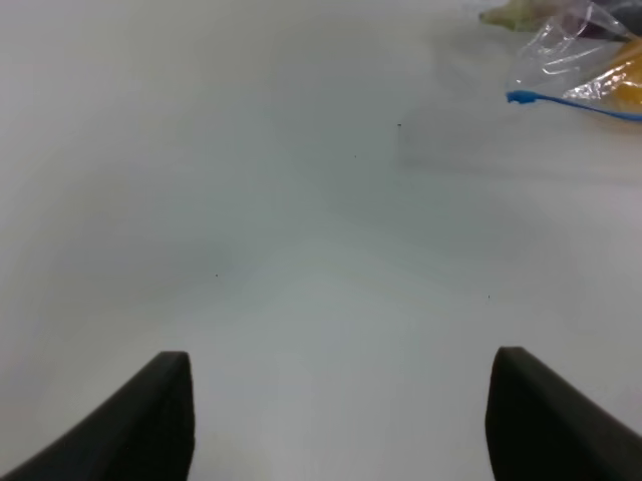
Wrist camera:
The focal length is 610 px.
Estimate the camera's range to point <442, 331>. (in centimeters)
39.9 cm

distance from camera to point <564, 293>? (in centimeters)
41.8 cm

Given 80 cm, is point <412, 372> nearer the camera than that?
yes

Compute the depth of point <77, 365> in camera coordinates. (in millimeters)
377 mm

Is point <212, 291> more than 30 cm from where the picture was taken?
yes

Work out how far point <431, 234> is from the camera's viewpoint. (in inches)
17.3 in

